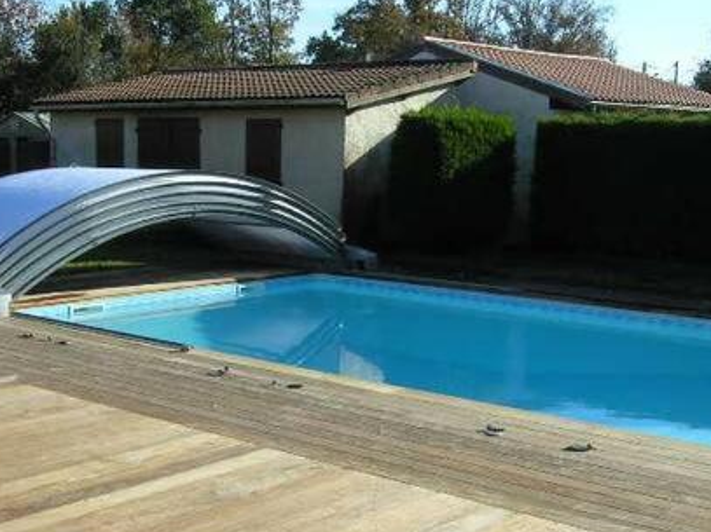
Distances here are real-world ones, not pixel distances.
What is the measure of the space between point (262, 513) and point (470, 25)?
130 feet

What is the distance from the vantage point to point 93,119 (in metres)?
19.9

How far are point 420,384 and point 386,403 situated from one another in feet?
11.1

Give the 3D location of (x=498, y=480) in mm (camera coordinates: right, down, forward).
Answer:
(662, 996, 4916)

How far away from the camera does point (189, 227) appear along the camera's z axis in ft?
56.9

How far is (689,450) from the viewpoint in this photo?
570 centimetres

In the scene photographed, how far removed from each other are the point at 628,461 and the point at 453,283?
834 cm

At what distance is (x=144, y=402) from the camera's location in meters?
6.26

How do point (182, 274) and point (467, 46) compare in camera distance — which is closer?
point (182, 274)

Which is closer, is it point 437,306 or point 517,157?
point 437,306

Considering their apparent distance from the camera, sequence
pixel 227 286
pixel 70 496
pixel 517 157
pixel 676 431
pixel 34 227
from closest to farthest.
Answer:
1. pixel 70 496
2. pixel 676 431
3. pixel 34 227
4. pixel 227 286
5. pixel 517 157

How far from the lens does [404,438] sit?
5624 mm

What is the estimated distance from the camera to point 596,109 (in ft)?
62.2

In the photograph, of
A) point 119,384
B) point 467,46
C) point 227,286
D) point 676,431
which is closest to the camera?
point 119,384

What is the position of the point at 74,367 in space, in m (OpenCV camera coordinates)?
(-1.94, 0.70, 7.27)

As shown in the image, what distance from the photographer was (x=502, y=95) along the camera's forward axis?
61.2 ft

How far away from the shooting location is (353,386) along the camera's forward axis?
7.04 meters

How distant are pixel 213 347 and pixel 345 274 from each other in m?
4.00

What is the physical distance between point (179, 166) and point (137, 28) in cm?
1654

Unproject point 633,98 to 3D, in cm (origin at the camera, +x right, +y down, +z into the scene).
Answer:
(514, -309, 2026)

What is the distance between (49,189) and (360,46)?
88.1 feet

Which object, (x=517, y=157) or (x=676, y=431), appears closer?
(x=676, y=431)

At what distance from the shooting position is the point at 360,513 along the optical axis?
4.21m
